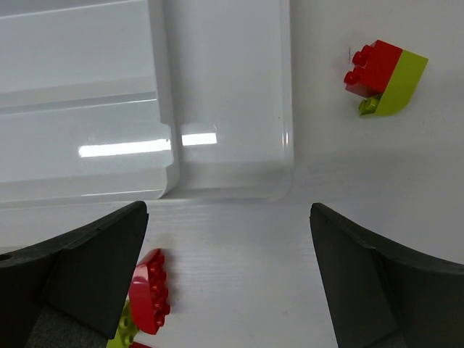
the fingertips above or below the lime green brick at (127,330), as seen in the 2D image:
above
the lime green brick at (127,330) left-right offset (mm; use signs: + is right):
-91
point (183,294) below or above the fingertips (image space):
below
